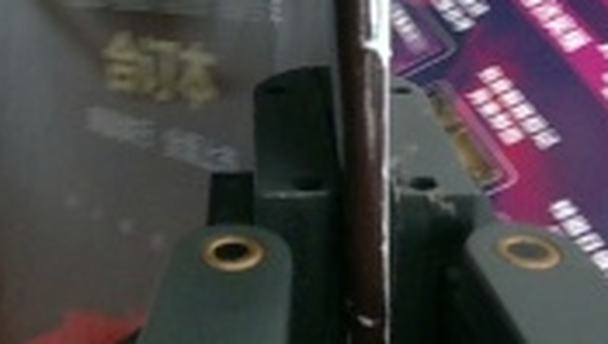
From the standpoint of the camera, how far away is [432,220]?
0.081 metres

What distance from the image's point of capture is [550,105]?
8.27 inches

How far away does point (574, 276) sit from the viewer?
71 mm

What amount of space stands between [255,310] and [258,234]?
0.011 metres

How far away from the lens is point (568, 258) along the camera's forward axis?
0.239 ft

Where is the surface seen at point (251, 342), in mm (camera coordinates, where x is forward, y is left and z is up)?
(62, 4, -13)

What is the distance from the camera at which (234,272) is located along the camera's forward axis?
0.070m

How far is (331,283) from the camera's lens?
0.082 metres

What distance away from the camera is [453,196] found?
0.081 meters

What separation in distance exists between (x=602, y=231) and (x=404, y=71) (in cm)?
7.7

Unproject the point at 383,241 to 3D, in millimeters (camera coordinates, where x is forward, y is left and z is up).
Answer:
(79, -8, -7)

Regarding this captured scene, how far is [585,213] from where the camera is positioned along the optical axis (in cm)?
19.6

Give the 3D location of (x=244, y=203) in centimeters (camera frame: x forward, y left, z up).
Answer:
(8.6, 0.7, -0.3)

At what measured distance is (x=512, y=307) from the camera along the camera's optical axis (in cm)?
6.7
